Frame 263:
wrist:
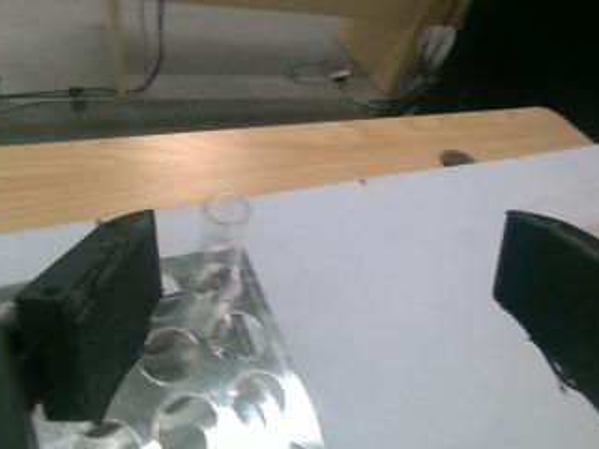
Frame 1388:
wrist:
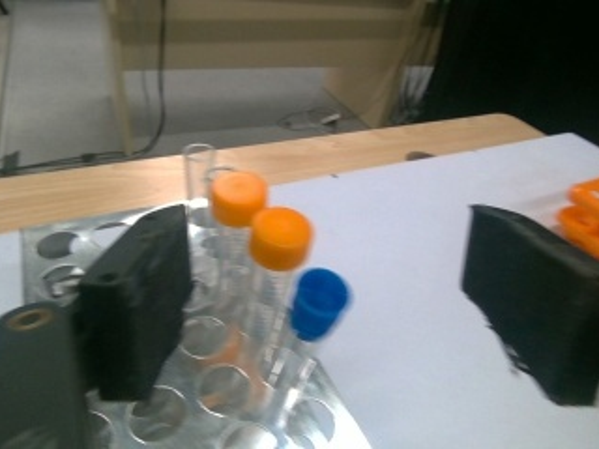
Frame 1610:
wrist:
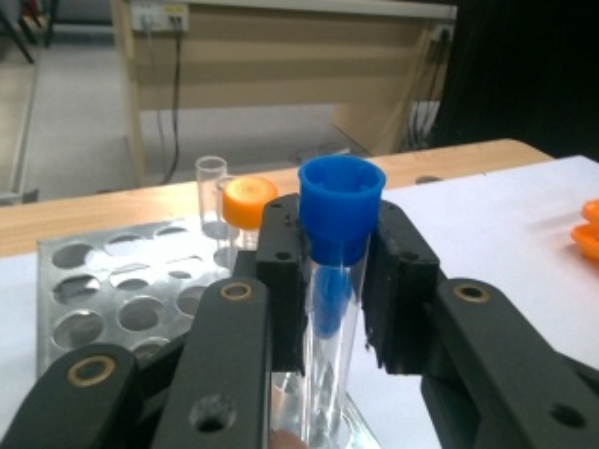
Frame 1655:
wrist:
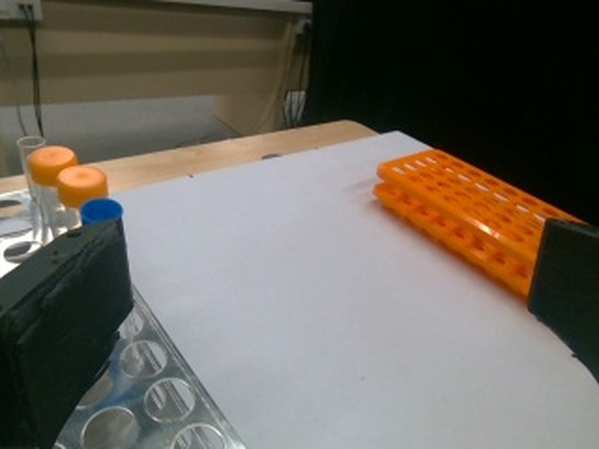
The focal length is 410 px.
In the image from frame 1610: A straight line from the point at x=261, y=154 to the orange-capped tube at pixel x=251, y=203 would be 1875 mm long.
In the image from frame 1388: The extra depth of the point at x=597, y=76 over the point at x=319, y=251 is 757 mm.
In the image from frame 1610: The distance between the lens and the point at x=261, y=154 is 1982 mm.
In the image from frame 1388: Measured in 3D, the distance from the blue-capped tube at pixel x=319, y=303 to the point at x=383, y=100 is 1914 mm.
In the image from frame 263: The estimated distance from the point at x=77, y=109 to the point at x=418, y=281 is 1394 mm.
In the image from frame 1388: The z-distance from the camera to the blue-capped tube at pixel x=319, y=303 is 120 mm.
